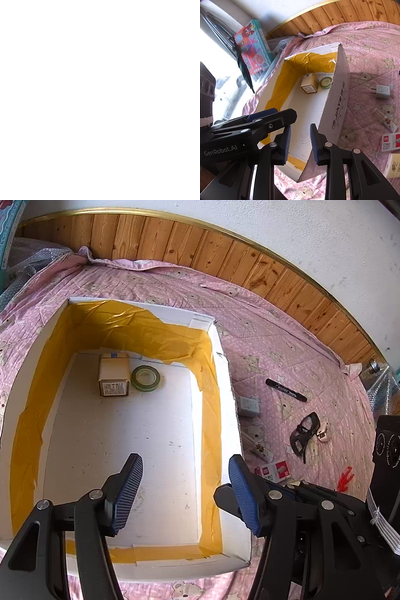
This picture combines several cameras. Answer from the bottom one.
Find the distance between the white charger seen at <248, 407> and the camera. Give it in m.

0.34 m

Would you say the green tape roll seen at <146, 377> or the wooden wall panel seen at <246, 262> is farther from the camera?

the wooden wall panel

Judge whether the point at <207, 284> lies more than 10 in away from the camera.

yep

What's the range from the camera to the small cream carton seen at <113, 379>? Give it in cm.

24 cm

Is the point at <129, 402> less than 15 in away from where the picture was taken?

yep

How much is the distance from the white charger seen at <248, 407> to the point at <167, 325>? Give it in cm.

20 cm

